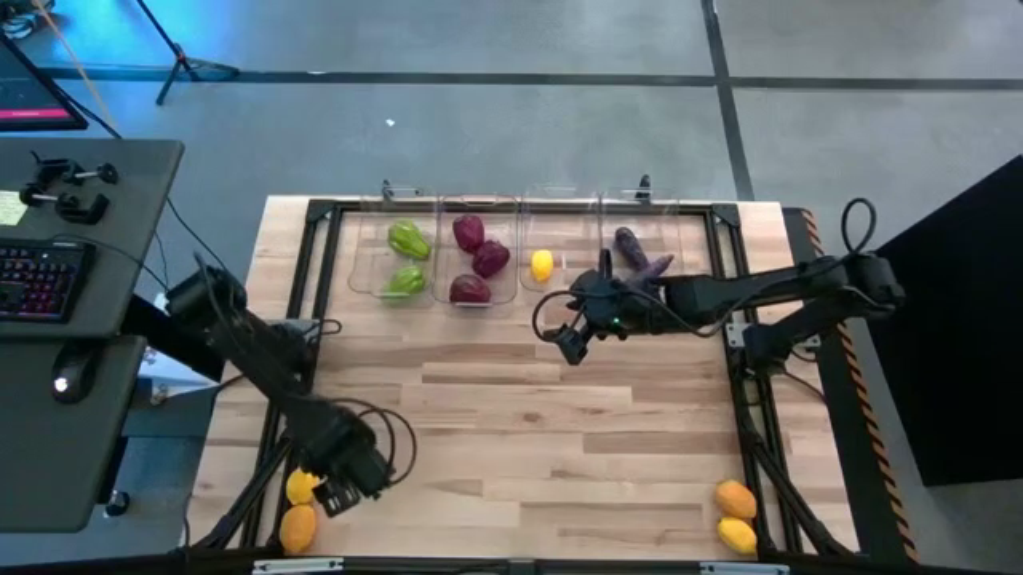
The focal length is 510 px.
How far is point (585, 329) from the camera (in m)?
0.821
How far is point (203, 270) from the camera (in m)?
0.678
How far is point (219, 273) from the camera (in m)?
0.686
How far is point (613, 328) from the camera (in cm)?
79.3
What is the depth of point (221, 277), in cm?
68.5
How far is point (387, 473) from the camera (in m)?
0.742
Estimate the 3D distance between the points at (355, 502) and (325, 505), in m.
0.046
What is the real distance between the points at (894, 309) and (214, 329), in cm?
87.5
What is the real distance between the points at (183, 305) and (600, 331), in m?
0.592
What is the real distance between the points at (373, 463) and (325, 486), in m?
0.143
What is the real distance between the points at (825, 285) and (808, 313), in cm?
16.4
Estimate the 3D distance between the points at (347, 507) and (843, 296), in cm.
77.7
